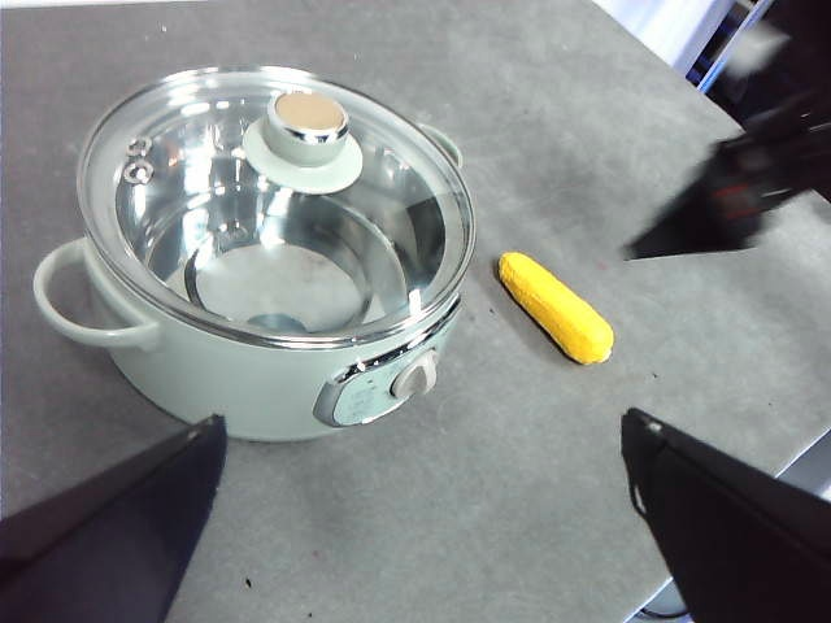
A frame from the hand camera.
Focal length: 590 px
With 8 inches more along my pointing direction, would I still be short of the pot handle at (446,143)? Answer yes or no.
Yes
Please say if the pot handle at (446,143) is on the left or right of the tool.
Right
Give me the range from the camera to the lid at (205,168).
16.4 inches
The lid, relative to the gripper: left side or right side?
Left
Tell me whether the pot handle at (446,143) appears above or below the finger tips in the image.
Above
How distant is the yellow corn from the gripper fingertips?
16.0 inches
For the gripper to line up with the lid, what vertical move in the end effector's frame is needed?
Up 0.8 inches
